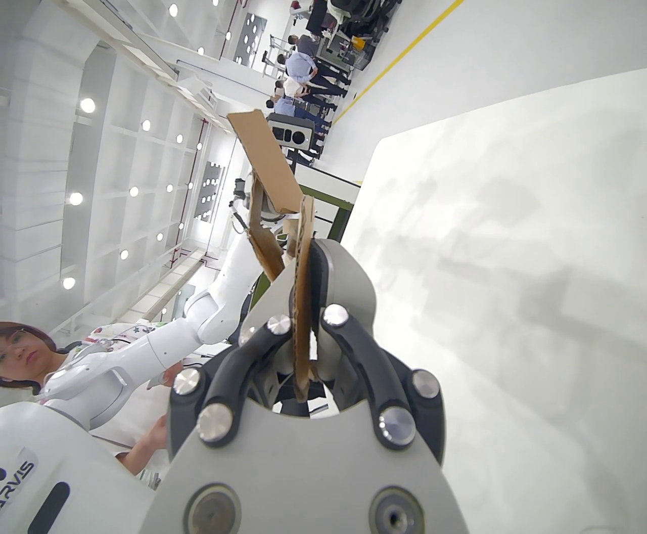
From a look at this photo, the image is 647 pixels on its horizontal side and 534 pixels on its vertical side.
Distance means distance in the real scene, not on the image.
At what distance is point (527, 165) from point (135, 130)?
241.21 inches

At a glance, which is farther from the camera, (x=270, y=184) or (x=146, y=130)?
(x=146, y=130)

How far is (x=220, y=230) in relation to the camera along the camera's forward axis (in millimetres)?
6586

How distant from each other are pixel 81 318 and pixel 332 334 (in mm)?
6566

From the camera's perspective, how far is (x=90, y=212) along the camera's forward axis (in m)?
4.058

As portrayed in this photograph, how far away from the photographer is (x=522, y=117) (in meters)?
0.243

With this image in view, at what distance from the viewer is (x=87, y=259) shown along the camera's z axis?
4257 millimetres

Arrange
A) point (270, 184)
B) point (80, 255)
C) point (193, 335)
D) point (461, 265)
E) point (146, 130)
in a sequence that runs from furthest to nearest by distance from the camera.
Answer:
point (146, 130) → point (80, 255) → point (193, 335) → point (461, 265) → point (270, 184)

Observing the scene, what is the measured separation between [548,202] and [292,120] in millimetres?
303

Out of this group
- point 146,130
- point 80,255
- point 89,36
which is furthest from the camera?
point 146,130

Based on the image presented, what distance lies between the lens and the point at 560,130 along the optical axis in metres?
0.200

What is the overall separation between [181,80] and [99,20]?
1682 millimetres

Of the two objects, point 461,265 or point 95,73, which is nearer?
point 461,265

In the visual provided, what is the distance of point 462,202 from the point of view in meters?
0.300

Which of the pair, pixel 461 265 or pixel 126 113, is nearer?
pixel 461 265

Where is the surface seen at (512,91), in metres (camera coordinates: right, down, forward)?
(0.842, -0.696, 0.968)

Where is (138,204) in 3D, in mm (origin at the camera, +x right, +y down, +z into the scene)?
(-4022, -1064, 5190)

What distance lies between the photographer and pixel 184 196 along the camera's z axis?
6539 mm

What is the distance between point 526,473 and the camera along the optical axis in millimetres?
156

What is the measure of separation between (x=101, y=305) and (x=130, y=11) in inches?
214.47

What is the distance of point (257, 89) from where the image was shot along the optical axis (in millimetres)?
4619

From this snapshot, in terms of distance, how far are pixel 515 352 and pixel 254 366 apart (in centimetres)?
23.3

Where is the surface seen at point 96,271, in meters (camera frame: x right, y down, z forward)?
(-4.543, 0.414, 4.644)
